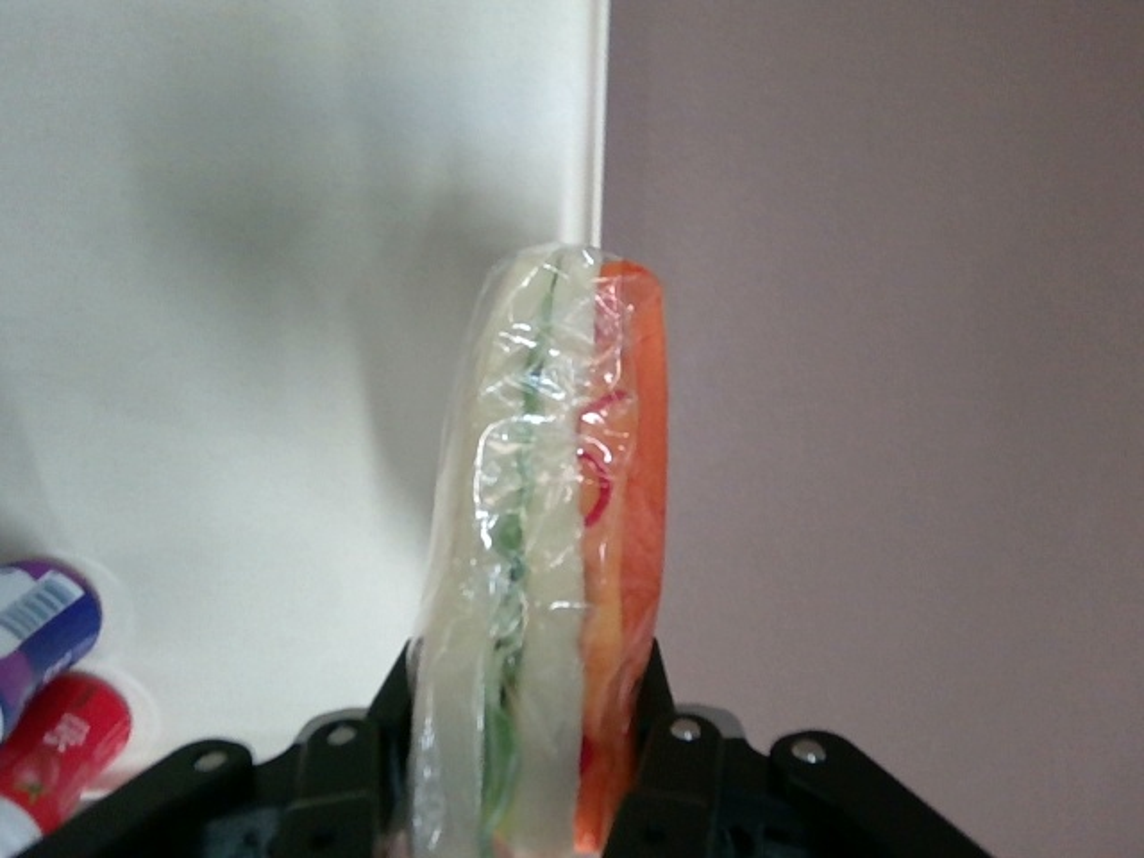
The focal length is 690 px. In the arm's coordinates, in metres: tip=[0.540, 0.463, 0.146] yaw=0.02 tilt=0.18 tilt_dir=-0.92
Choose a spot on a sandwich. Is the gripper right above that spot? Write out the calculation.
Sandwich: pixel (546, 538)
Spot straight below the gripper: (536, 666)
Offset right in the picture ≈ 0.002 m
Offset up in the picture ≈ 0.041 m
Picture right, in the arm's axes = (cos(yaw), sin(yaw)) = (cos(0.02), sin(0.02)) = (1.000, 0.020)
Picture up, in the arm's axes = (-sin(yaw), cos(yaw)) = (-0.020, 1.000)
Move = offset right × picture right + offset up × picture up = 0.002 × (1.000, 0.020) + 0.041 × (-0.020, 1.000) = (0.001, 0.041) m
New position = tip + move = (0.540, 0.463) + (0.001, 0.041) = (0.541, 0.504) m
Distance to move = √(0.001² + 0.041²) = 0.041 m
Lined up (within 0.02 m)? 0.041 ≥ 0.02, so no
